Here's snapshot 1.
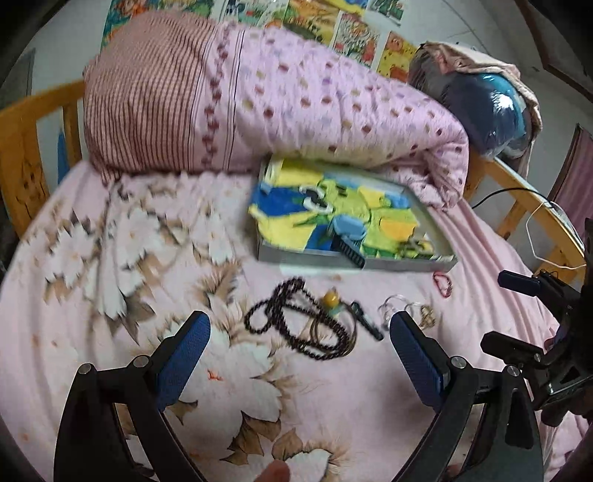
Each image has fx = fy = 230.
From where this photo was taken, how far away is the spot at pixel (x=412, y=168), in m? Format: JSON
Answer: {"value_m": 0.534}
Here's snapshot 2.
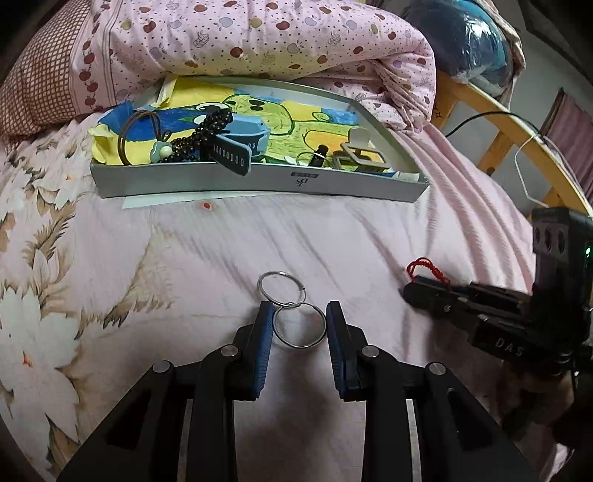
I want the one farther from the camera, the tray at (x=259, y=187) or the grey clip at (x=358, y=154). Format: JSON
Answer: {"value": "grey clip"}
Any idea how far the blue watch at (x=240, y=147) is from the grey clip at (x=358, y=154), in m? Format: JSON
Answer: {"value_m": 0.148}
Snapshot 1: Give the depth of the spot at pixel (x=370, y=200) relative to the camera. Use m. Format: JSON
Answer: {"value_m": 0.456}
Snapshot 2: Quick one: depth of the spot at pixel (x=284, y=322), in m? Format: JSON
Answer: {"value_m": 0.126}
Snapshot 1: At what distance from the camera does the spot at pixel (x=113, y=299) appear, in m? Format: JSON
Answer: {"value_m": 0.169}
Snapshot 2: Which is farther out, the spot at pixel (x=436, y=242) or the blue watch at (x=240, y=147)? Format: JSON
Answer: {"value": "spot at pixel (x=436, y=242)"}
